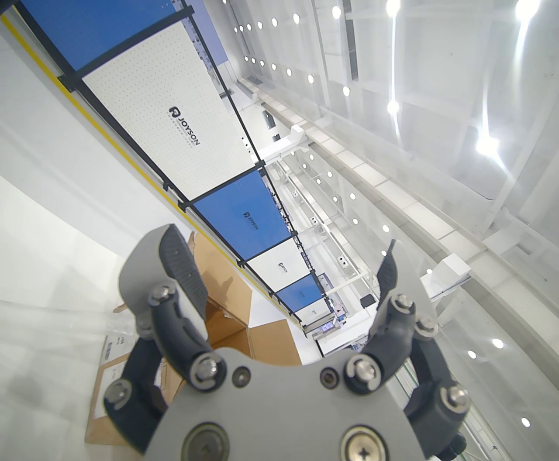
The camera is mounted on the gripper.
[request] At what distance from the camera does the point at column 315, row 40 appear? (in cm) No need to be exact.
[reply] Looks like 590 centimetres.
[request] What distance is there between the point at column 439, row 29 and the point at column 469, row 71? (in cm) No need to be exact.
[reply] It comes to 100 centimetres.
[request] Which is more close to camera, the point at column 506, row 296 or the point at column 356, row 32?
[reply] The point at column 506, row 296 is nearer.
